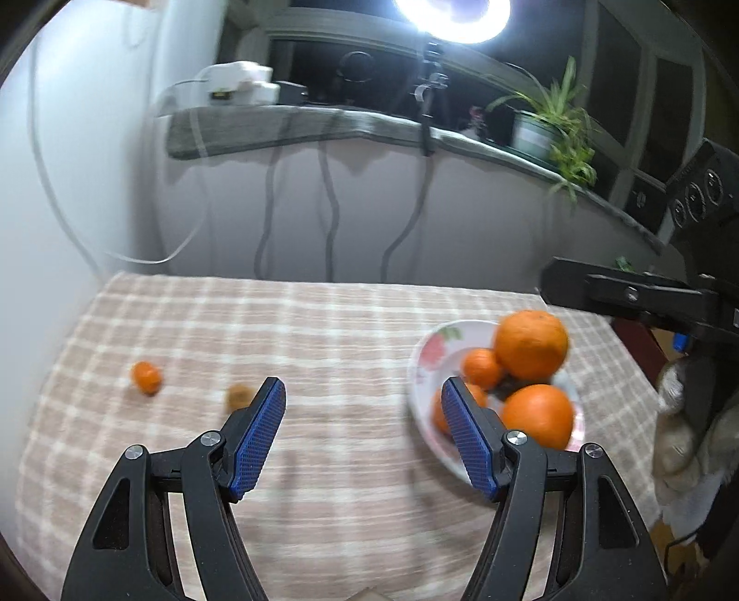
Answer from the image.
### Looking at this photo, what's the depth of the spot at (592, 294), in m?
0.085 metres

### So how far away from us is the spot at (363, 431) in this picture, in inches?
8.0 inches

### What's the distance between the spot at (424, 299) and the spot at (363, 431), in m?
0.194 metres

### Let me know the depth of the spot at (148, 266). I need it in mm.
400 millimetres

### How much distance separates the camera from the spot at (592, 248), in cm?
60.4 centimetres

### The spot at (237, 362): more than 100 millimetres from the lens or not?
yes

